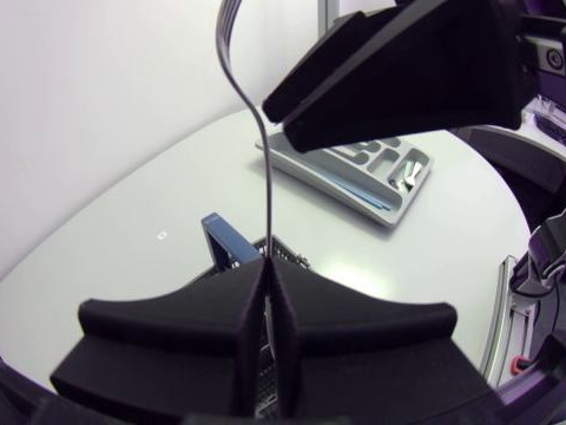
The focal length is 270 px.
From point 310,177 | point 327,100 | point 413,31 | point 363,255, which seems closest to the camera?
point 413,31

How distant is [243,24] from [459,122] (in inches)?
36.03

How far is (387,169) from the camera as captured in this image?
595mm

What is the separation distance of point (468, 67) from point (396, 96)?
29 mm

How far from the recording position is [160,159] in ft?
2.22

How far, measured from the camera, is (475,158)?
2.117 ft

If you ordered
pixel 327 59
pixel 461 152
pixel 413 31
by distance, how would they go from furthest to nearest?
pixel 461 152, pixel 327 59, pixel 413 31

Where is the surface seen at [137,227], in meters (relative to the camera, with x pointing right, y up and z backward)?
(-0.305, -0.036, -0.505)

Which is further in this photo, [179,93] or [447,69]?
[179,93]

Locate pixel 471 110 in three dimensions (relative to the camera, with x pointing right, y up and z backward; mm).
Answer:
(65, 33, -70)

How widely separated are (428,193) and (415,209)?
74 mm

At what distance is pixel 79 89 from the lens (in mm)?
429

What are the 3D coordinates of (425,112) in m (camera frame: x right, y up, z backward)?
(0.049, 0.033, -0.077)

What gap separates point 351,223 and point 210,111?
596mm

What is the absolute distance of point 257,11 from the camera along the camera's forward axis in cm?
75.2

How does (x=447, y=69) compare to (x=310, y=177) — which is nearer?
(x=447, y=69)

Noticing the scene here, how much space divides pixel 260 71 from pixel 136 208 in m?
0.70

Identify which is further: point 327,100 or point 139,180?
point 139,180

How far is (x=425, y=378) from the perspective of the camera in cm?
3.3

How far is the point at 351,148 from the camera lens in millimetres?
661

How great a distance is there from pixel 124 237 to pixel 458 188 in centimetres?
77.2

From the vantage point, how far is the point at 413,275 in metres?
0.41

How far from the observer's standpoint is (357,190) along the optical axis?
1.818ft
